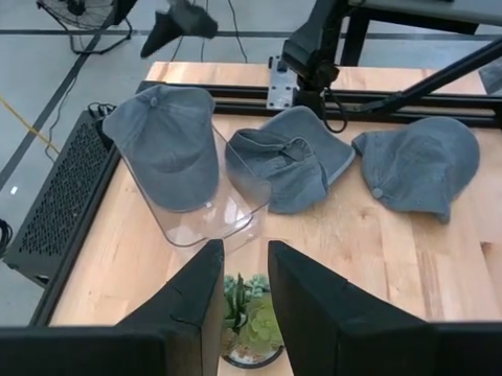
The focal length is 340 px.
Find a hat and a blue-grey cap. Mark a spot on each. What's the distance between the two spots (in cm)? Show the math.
Hat: pixel (421, 157), depth ≈ 56.4 cm
Blue-grey cap: pixel (292, 151), depth ≈ 62.9 cm
Gap in the image plane ≈ 20.4 cm
Depth gap = 62.9 − 56.4 = 6.5 cm
Total distance = √(gap in the image plane² + depth gap²) = √(20.4² + 6.5²) = 21.4 cm
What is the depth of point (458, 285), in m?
0.48
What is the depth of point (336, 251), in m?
0.53
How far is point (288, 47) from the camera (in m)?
0.64
